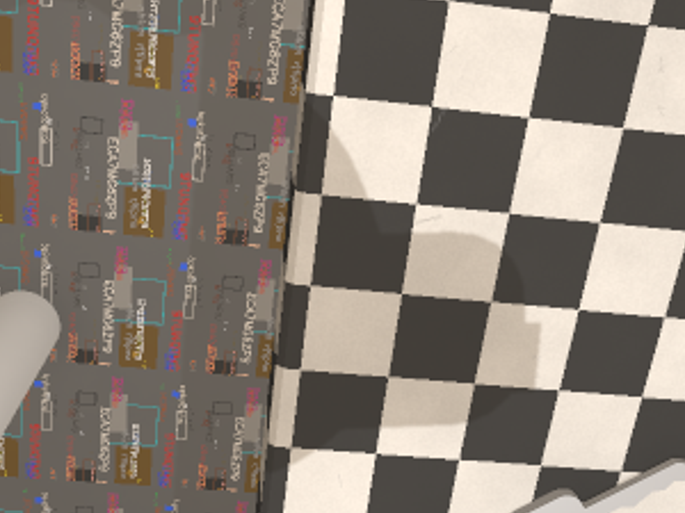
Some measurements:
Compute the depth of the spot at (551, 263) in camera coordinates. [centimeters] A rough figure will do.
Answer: 22 centimeters
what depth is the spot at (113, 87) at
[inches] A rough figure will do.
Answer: 38 inches
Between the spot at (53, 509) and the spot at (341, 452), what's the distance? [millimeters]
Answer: 1015 millimeters
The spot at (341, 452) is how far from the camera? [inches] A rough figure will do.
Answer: 9 inches
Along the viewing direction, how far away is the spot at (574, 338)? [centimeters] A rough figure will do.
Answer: 23 centimeters
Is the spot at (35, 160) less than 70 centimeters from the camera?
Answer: no
